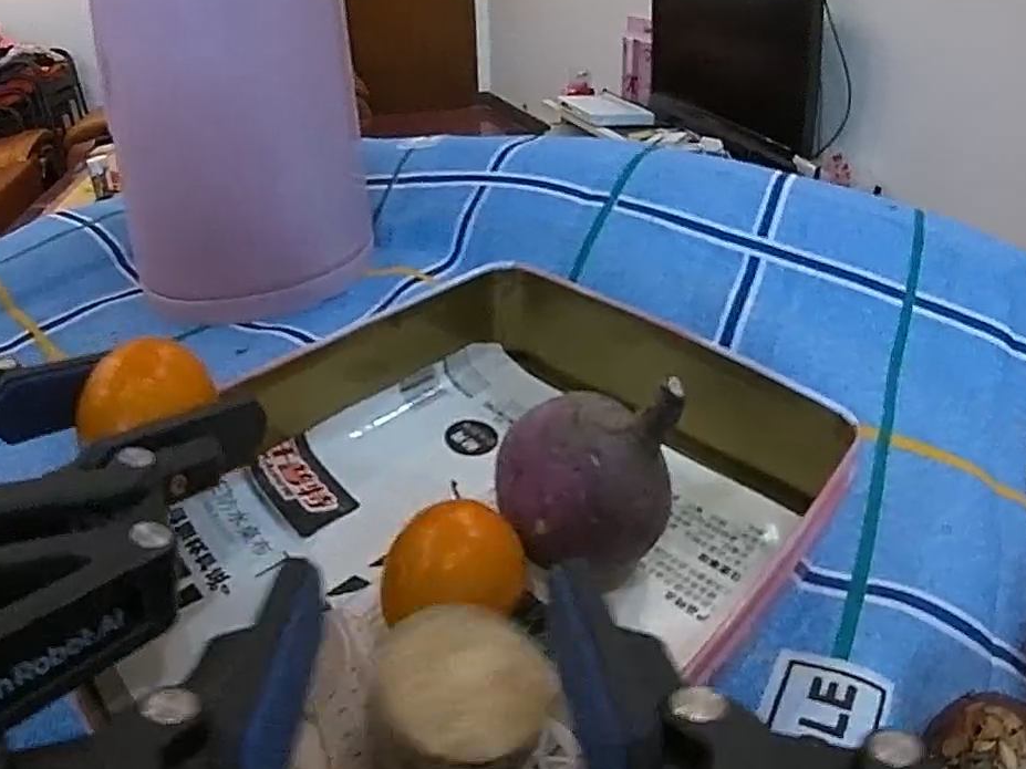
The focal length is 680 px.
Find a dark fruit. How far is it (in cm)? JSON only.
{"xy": [581, 470], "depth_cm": 16.5}
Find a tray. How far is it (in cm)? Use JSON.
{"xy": [754, 430], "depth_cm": 20.1}
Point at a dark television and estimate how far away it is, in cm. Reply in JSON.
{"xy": [735, 45], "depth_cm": 153.6}
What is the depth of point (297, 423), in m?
0.223
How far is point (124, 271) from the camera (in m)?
0.384
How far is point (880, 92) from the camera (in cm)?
122.2
